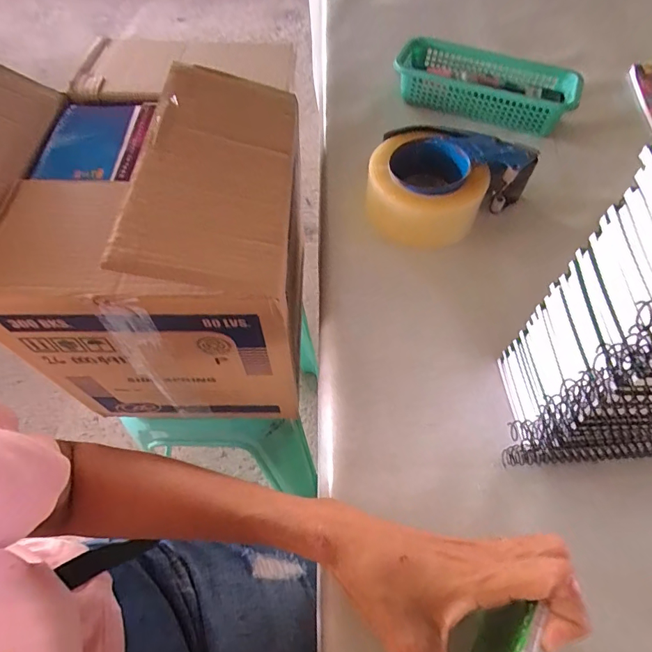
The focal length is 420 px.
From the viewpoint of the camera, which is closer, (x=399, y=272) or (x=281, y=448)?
(x=399, y=272)

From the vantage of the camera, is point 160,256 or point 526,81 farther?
point 526,81

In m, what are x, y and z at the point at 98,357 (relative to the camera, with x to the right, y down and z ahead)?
(-0.230, 0.032, 0.428)

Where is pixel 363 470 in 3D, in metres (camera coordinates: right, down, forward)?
(0.028, 0.110, 0.321)

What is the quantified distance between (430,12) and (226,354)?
2.242ft

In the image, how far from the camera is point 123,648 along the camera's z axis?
13.01 inches

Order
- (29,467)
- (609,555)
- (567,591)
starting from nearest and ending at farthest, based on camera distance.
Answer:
(567,591) < (29,467) < (609,555)

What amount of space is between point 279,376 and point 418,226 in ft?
0.711

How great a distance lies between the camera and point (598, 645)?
0.273 meters

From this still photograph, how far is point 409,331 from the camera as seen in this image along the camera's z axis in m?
0.388

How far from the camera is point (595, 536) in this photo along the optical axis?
0.301m

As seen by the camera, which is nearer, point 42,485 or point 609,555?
point 42,485

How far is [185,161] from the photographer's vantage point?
0.404 metres

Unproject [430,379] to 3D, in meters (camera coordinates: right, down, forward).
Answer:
(0.091, 0.046, 0.369)

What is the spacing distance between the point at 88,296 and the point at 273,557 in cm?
33.3

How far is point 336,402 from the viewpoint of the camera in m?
0.352

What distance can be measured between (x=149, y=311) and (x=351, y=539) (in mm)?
242

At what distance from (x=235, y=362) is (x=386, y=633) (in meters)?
0.282

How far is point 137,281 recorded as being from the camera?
0.352 meters

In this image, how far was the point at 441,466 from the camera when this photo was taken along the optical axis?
324 millimetres

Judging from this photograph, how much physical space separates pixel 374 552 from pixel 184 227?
28.4 cm

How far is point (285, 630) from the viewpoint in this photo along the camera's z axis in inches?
16.49

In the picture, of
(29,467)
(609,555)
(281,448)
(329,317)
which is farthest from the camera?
(281,448)
